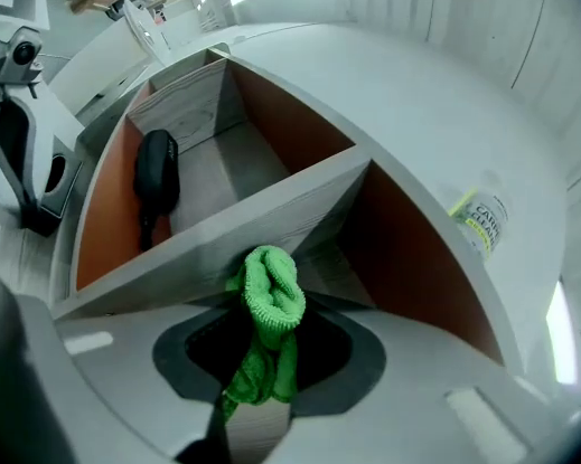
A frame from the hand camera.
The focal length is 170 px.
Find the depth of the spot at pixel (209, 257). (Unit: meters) I'd say 0.081 meters.
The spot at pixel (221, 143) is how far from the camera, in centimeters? The depth is 28.9 centimeters.
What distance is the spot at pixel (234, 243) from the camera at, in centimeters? Maybe 8.1 centimeters.
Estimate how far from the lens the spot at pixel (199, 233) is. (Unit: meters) It's roughly 0.071 meters from the lens.
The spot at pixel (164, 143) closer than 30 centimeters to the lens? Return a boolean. True
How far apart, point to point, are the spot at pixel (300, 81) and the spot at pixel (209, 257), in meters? Around 0.507 meters, point to point.
